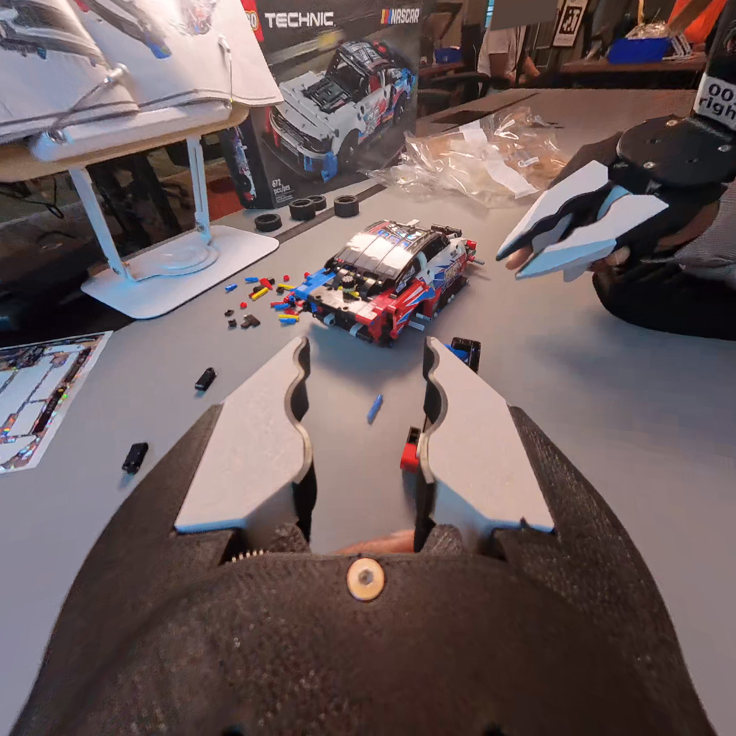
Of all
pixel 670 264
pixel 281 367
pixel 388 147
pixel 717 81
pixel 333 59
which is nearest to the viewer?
pixel 281 367

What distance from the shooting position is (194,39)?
13.19 inches

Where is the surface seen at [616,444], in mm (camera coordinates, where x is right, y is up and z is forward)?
(177, -54, 220)

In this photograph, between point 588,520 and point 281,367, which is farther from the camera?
point 281,367

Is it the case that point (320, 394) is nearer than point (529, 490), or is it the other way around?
point (529, 490)

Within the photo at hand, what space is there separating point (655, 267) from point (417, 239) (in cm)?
27.1

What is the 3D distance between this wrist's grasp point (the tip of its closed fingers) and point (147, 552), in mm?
115

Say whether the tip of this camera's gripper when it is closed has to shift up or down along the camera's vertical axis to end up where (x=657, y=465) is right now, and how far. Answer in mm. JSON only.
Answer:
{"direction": "down", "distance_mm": 80}

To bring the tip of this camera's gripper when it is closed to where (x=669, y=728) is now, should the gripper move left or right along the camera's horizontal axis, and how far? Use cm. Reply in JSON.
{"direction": "right", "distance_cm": 3.8}

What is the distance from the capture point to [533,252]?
0.273 metres

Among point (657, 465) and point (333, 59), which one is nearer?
point (657, 465)

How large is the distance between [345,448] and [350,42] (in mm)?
663

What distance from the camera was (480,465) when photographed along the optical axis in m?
0.074

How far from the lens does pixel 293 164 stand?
1.807ft

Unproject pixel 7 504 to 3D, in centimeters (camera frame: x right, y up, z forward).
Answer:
(-24.2, -9.1, 20.7)

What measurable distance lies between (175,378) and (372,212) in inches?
16.76

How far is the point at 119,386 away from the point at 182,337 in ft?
0.236

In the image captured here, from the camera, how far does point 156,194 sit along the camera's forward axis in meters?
1.690

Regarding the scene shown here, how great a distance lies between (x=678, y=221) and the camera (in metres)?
0.206

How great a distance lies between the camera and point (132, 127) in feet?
0.923

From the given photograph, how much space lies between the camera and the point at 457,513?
67 millimetres

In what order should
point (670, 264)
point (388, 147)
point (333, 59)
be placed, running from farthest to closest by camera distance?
point (388, 147) → point (333, 59) → point (670, 264)

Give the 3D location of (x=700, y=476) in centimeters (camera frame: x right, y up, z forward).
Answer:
(21.7, -7.1, 20.1)

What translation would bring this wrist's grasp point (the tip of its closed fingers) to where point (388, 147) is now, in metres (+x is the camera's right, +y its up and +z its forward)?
(0.044, 0.461, 0.513)

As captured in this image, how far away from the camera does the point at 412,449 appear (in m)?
0.199

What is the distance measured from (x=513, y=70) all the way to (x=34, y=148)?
124.68 inches

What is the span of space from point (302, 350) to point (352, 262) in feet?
0.654
